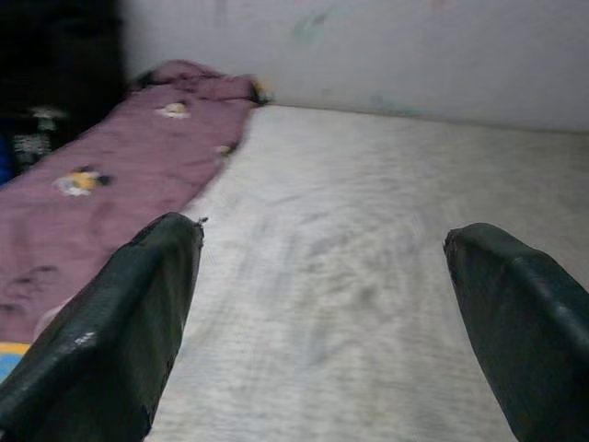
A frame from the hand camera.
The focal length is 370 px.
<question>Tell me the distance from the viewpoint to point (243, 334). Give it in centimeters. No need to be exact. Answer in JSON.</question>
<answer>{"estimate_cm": 52}</answer>
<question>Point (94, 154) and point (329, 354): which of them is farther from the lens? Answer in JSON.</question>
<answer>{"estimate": "point (94, 154)"}</answer>
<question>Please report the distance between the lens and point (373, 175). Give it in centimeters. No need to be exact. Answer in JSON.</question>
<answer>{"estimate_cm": 96}</answer>
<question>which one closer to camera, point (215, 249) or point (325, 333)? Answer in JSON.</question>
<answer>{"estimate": "point (325, 333)"}</answer>
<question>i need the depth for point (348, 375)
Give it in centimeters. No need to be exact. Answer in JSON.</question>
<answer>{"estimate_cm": 48}</answer>
